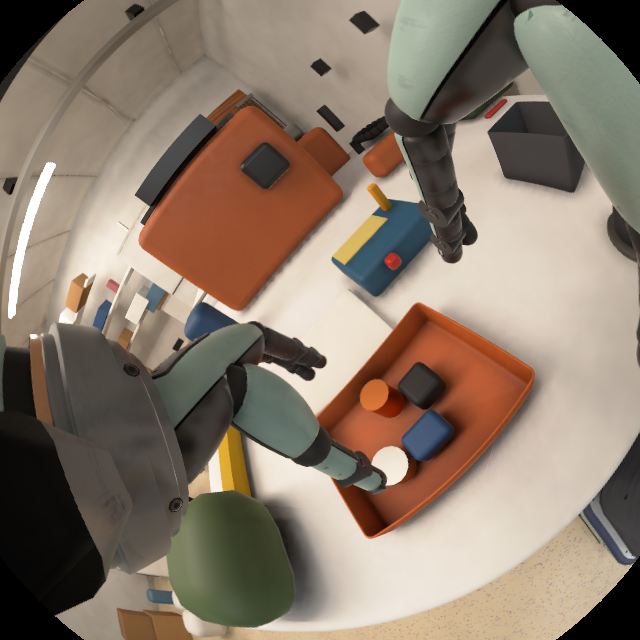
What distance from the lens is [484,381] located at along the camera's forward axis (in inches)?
9.77

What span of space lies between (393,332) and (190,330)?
563 millimetres

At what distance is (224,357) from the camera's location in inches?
2.99

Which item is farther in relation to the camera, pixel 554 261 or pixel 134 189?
pixel 134 189

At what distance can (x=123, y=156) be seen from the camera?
79.01 inches

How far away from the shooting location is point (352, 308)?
0.486 m

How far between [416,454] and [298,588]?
330 millimetres

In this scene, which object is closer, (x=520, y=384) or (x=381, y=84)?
(x=520, y=384)

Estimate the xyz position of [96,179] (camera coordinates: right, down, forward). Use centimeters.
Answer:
(-328.0, -206.2, 196.5)

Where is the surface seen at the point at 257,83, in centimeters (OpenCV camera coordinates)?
(-83.5, -316.0, 200.5)

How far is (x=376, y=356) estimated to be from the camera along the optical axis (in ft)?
1.116

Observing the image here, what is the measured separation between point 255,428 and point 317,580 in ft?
1.310

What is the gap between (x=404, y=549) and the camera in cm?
18.9

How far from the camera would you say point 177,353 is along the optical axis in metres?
0.071

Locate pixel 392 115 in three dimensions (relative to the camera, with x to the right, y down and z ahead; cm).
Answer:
(1.7, -4.9, 4.1)

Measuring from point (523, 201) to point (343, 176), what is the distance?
0.967 metres

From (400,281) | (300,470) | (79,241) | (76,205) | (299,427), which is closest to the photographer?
(299,427)

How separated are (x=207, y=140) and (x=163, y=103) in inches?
127.57

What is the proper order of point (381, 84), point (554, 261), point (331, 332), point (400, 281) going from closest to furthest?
point (554, 261) < point (400, 281) < point (331, 332) < point (381, 84)

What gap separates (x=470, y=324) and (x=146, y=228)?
0.972 meters

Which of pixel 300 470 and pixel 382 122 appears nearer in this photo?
pixel 300 470

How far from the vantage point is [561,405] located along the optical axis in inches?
6.29

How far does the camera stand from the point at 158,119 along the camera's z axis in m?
1.948
